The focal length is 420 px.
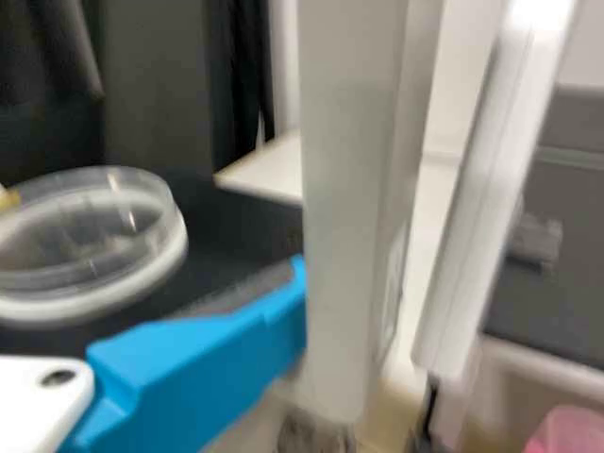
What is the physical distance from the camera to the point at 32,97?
0.462 feet

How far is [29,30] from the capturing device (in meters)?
0.14

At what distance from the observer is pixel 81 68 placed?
15.3 centimetres

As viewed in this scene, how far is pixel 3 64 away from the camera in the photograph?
0.444 ft

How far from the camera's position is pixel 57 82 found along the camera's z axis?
145 millimetres

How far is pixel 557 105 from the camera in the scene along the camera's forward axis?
41.0cm

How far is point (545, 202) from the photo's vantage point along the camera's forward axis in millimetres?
269

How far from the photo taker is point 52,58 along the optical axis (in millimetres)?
143
